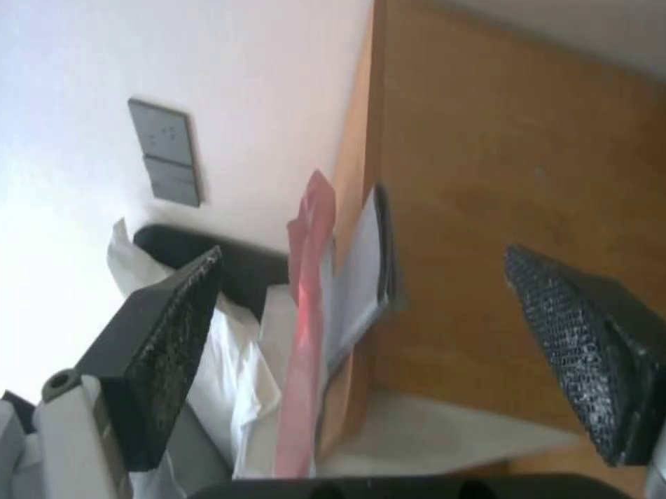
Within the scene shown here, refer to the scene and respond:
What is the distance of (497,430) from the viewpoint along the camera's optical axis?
0.228m

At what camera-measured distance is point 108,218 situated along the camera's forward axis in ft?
2.437

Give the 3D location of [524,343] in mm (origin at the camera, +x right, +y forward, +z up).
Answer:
(135, 237, -50)

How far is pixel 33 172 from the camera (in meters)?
0.674

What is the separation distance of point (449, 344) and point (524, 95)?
0.820ft

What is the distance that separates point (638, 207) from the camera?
32.6 cm

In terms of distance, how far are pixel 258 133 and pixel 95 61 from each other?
24.2cm

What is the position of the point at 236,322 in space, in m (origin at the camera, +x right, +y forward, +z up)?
(-0.195, 0.684, -0.111)

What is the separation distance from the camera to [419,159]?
0.283 meters

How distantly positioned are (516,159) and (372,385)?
0.729 feet

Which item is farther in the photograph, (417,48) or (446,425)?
(417,48)

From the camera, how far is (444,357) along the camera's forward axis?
0.218 metres

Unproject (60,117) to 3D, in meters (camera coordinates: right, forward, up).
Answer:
(-0.461, 0.569, 0.167)

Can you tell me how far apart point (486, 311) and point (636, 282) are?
0.157 meters

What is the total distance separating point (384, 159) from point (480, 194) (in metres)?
0.085

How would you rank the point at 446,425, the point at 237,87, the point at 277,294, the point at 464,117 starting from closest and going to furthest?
the point at 446,425 → the point at 464,117 → the point at 237,87 → the point at 277,294

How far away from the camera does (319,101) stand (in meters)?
0.473

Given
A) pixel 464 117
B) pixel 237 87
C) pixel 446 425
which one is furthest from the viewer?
pixel 237 87

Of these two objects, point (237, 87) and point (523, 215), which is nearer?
point (523, 215)

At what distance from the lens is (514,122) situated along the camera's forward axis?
13.14 inches

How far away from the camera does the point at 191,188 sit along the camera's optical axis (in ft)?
2.078

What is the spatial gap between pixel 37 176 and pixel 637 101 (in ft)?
3.302

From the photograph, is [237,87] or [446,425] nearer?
[446,425]
